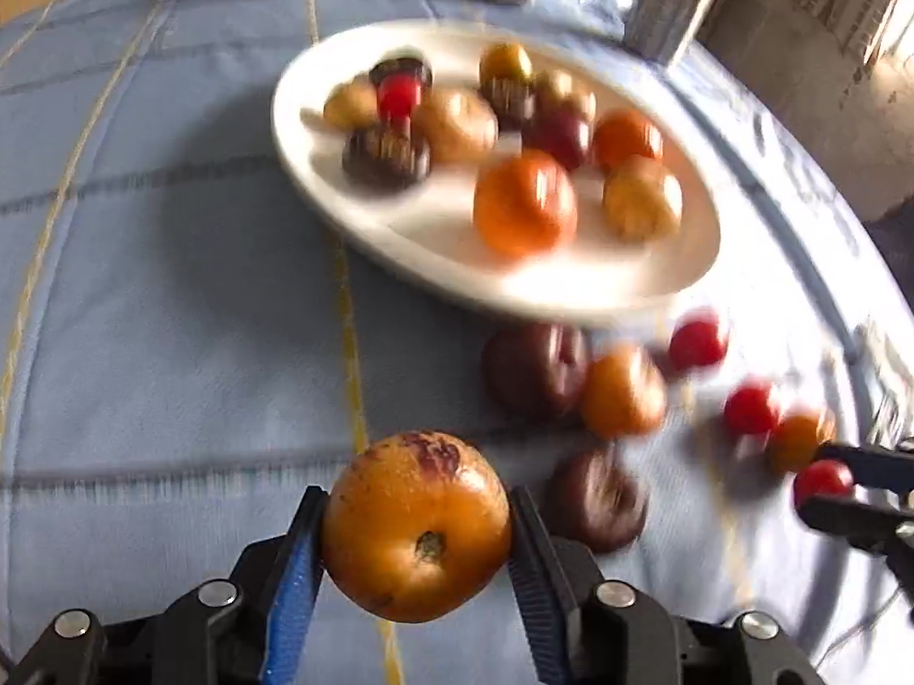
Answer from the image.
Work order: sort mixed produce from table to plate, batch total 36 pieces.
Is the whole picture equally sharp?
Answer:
No, the plate and the things around it are blurred, while the item held in front is fairly sharp.
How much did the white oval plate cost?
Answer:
Can't tell from the photo
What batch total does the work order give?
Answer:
36 pieces
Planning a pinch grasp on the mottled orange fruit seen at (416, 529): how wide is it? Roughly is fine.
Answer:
4 centimeters.
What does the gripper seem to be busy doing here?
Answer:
Picking up or moving round produce
